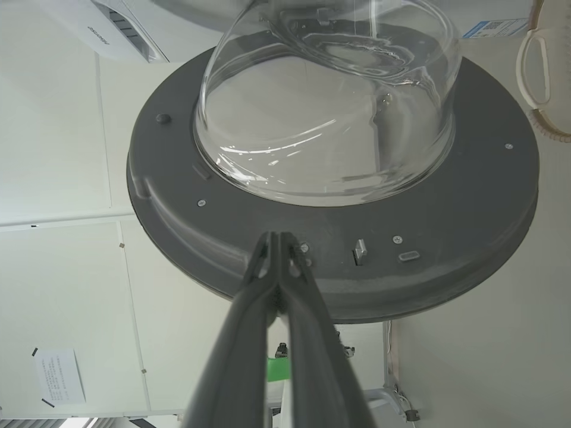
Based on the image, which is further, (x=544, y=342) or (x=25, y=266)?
(x=25, y=266)

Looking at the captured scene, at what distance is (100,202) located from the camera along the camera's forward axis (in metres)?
0.97

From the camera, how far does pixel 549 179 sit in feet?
2.12

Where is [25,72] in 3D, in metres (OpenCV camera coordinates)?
(-0.865, -0.477, 0.924)

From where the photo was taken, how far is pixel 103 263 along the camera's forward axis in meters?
0.99

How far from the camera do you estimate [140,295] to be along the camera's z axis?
1008mm

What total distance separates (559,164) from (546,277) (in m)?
0.24

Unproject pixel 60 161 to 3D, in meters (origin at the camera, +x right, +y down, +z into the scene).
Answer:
(-0.762, -0.180, 0.942)

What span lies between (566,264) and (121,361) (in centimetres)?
134.0

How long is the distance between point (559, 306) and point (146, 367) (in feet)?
4.07

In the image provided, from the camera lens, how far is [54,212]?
3.160ft

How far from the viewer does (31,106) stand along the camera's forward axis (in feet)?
3.07

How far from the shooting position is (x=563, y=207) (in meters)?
0.61

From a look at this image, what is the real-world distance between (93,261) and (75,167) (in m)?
0.33

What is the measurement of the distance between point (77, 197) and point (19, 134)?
29.3cm

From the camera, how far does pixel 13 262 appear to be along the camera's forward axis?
38.41 inches

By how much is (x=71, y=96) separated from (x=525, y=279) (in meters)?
1.42

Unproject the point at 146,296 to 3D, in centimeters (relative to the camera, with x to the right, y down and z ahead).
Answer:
(-50.9, 30.2, 101.3)
